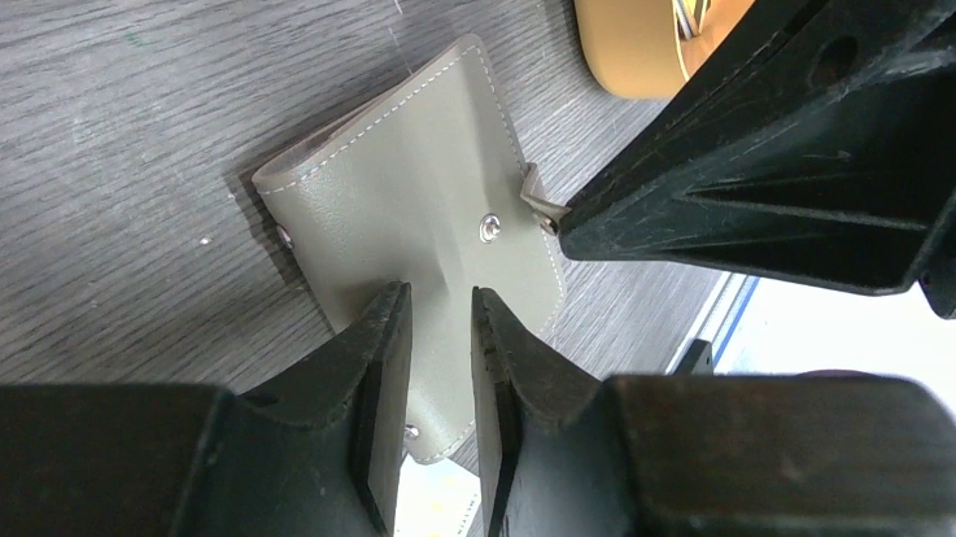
1. Determine the left-right offset of the taupe card holder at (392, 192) from the fingertips. (Unit: centimeters) No need to be exact.
1 centimetre to the left
